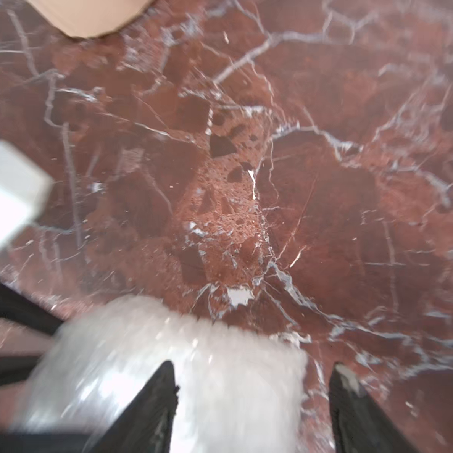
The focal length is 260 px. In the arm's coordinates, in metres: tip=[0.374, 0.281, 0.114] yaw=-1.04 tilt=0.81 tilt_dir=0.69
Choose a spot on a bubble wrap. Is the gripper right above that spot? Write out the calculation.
Bubble wrap: pixel (239, 374)
Where the gripper would land: (261, 360)
Error right in the image ≈ -0.009 m
Error up in the image ≈ -0.005 m
Image right, in the arm's axes = (cos(yaw), sin(yaw)) = (cos(-1.04), sin(-1.04)) = (0.506, -0.862)
Image up, in the arm's axes = (-sin(yaw), cos(yaw)) = (0.862, 0.506)
Move = error right · image right + error up · image up = -0.009 · (0.506, -0.862) + (-0.005) · (0.862, 0.506) = (-0.009, 0.005) m
Target = tip + move = (0.374, 0.281) + (-0.009, 0.005) = (0.365, 0.286) m
Distance to move = √((-0.009)² + 0.005²) = 0.010 m
Lined up (within 0.02 m)? 0.010 < 0.02, so yes
